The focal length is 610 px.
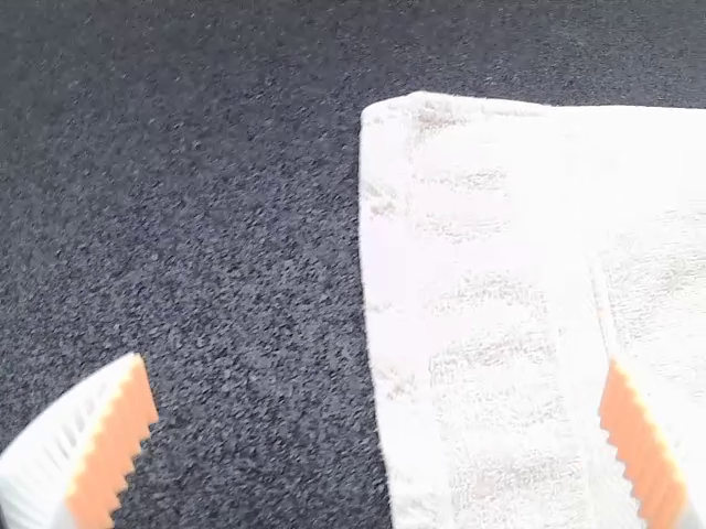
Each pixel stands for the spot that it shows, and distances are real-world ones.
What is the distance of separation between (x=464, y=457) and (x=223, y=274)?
0.105 metres

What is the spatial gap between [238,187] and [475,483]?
14.0cm

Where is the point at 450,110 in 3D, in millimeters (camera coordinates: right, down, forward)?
(29, -71, 256)

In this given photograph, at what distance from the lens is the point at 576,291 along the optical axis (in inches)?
8.64

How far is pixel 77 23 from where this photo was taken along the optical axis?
11.01 inches

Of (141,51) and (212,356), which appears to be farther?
(141,51)

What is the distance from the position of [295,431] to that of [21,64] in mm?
257

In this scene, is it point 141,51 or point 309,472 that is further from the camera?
point 141,51

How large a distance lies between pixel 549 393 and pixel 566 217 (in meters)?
0.076

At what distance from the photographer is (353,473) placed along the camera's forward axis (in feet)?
0.597

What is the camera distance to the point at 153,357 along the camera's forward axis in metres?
0.194

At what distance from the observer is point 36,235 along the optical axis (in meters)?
0.212

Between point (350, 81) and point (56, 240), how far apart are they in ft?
0.484

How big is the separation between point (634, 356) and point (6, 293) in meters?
0.247

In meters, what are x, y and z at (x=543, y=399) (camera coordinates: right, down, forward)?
(0.054, 0.042, 0.198)

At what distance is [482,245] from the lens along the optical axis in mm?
226

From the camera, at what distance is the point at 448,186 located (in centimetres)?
23.8

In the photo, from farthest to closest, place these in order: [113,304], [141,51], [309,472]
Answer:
[141,51] > [113,304] > [309,472]

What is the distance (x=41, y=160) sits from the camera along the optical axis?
0.758 feet

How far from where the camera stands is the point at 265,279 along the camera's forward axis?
212mm

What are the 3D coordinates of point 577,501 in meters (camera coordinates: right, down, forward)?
(0.064, 0.076, 0.181)

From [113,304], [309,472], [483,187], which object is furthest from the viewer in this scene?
[483,187]

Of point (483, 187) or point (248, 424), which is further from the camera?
point (483, 187)
